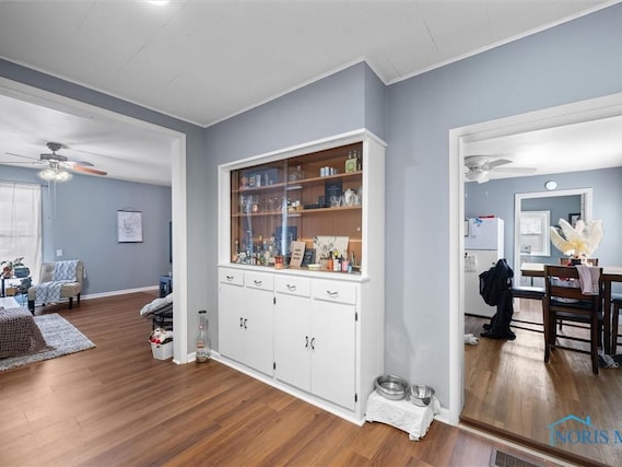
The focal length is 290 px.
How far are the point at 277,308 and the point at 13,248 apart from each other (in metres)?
5.96

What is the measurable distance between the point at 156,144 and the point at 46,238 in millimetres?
3764

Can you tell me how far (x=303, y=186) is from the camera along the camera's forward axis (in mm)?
2885

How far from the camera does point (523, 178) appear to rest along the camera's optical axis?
5564 mm

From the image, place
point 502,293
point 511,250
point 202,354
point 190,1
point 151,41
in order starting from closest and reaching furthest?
1. point 190,1
2. point 151,41
3. point 202,354
4. point 502,293
5. point 511,250

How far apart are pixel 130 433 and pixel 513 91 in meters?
3.52

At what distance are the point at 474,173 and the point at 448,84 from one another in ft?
7.05

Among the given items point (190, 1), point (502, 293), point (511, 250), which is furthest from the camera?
point (511, 250)

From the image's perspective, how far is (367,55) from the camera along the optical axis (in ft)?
6.77

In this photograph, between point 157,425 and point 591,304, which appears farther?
point 591,304

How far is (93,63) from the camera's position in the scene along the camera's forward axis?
7.34 ft

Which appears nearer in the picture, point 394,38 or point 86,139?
point 394,38

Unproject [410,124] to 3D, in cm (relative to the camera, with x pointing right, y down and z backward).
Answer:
(80, -88, -228)

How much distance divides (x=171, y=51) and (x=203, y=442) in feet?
9.01

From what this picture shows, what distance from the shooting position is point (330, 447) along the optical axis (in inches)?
74.7

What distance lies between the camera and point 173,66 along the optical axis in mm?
2256

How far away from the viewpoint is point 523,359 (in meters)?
3.17

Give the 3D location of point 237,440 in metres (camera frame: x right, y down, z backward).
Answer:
(-0.50, 1.42, -1.98)

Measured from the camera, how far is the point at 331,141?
2319 millimetres

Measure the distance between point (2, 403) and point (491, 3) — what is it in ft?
15.0

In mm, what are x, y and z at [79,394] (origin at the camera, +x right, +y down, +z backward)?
(-2041, 1417, -2564)

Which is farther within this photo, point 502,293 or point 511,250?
point 511,250

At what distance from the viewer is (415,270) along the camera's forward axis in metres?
2.25
